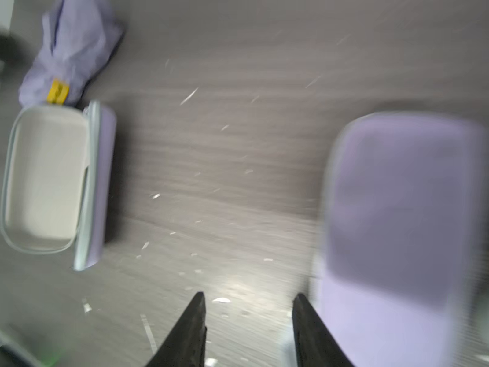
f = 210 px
To bring the fingertips to the lilac umbrella, the gripper must move nine inches to the left, four inches up and nine inches forward.
